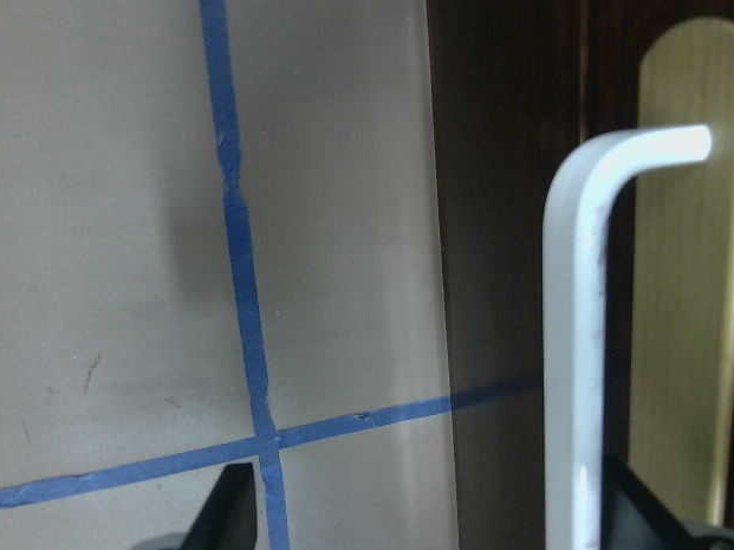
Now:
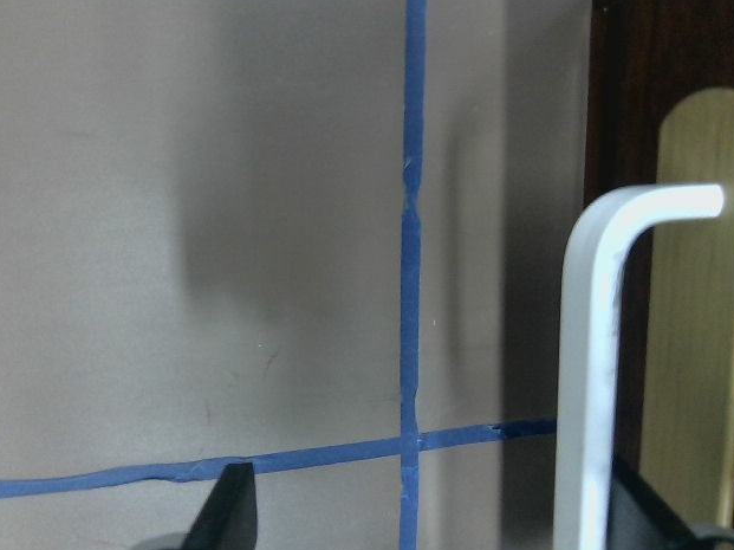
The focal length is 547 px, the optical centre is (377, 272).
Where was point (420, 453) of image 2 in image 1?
[280, 451]
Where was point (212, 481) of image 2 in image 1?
[44, 503]
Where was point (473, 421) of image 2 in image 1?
[337, 413]
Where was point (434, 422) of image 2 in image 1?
[292, 418]
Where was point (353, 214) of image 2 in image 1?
[165, 202]
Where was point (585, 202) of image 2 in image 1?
[436, 169]
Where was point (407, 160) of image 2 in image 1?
[220, 136]
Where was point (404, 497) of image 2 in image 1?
[269, 497]
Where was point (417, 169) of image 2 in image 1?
[235, 146]
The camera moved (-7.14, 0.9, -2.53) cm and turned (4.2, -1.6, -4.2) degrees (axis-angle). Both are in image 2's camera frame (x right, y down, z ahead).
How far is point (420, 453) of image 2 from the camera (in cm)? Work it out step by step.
Same point in image 1: (280, 451)
Lens distortion: small
With the camera's turn undone = (280, 451) rotated by (-4.2, 1.6, 4.2) degrees = (279, 488)
Parallax in x = 279 − 420 = -141 px
Pixels from centre = 279 − 377 = -98 px
Depth = (focal length × move right − pixels from centre × move ahead) ÷ parallax = (547 × (-7.14) − (-98) × (-2.53)) ÷ (-141) = (-3905.58 − 247.94) ÷ (-141) = -4153.52 ÷ (-141) = 29.5 cm
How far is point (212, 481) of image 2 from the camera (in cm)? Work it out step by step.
Same point in image 1: (44, 503)
Lens distortion: small
With the camera's turn undone = (44, 503) rotated by (-4.2, 1.6, 4.2) degrees = (37, 522)
Parallax in x = 37 − 212 = -175 px
Pixels from centre = 37 − 377 = -340 px
Depth = (focal length × move right − pixels from centre × move ahead) ÷ parallax = (547 × (-7.14) − (-340) × (-2.53)) ÷ (-175) = (-3905.58 − 860.2) ÷ (-175) = -4765.78 ÷ (-175) = 27.2 cm
